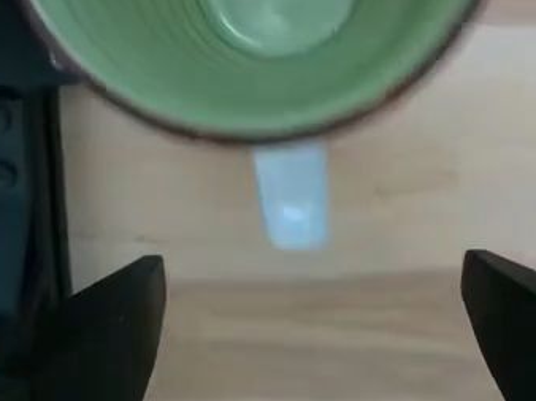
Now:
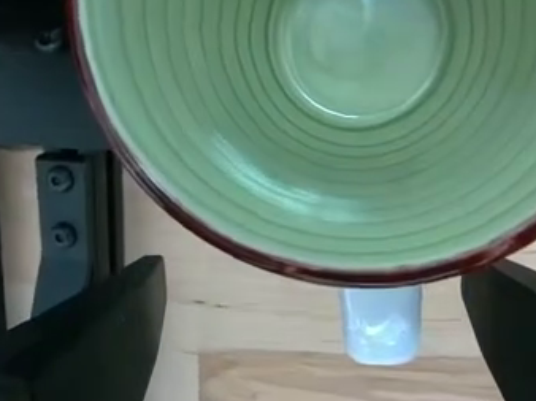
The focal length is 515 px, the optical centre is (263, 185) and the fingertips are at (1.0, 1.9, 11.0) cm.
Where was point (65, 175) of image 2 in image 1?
[2, 114]
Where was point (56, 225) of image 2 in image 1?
out of view
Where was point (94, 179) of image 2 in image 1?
[31, 119]
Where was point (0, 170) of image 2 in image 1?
out of view
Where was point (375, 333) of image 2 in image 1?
[293, 215]
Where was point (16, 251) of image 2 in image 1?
out of view
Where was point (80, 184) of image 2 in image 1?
[17, 122]
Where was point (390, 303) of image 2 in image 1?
[301, 180]
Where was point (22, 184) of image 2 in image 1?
out of view
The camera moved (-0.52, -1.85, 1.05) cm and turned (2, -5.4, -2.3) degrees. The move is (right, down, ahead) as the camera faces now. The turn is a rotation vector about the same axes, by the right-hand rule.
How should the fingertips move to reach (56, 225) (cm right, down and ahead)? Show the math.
Match in image 1: out of view, so can't triangulate
Depth ≈ 17.5 cm
Right of the camera = (x − centre x) × depth / focal length = (56 − 263) × 17.5 / 515 = -7.0 cm
Down from the camera = (y − centre y) × depth / focal length = (225 − 185) × 17.5 / 515 = 1.4 cm
Offset = (right, down, depth) − fingertips = (-7.0, 1.4, 17.5) − (1.0, 1.9, 11.0) = (-8.0, -0.5, 6.5) cm
Between the fingers? no
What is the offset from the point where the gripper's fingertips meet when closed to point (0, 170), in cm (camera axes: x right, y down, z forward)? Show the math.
Match in image 1: out of view, so can't triangulate
Depth ≈ 20.4 cm
Right of the camera = (x − centre x) × depth / focal length = (0 − 263) × 20.4 / 515 = -10.4 cm
Down from the camera = (y − centre y) × depth / focal length = (170 − 185) × 20.4 / 515 = -0.6 cm
Offset = (right, down, depth) − fingertips = (-10.4, -0.6, 20.4) − (1.0, 1.9, 11.0) = (-11.4, -2.5, 9.4) cm
Between the fingers? no
